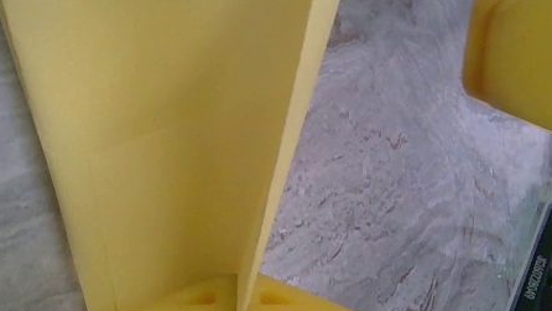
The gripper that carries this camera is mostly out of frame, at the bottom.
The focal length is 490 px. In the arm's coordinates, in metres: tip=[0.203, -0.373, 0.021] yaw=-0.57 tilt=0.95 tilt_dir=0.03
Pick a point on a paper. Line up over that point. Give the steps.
Paper: pixel (171, 56)
Where the gripper would land: (207, 293)
Offset right in the image ≈ -0.020 m
Offset up in the image ≈ 0.044 m
Image right, in the arm's axes = (cos(yaw), sin(yaw)) = (cos(-0.57), sin(-0.57)) = (0.842, -0.540)
Image up, in the arm's axes = (-sin(yaw), cos(yaw)) = (0.540, 0.842)
Move = offset right × image right + offset up × image up = -0.020 × (0.842, -0.540) + 0.044 × (0.540, 0.842) = (0.007, 0.048) m
Goal = tip + move = (0.203, -0.373) + (0.007, 0.048) = (0.210, -0.325) m
Length of the move = √(0.007² + 0.048²) = 0.049 m
Lined up before the move (within 0.02 m)? 0.049 ≥ 0.02, so no
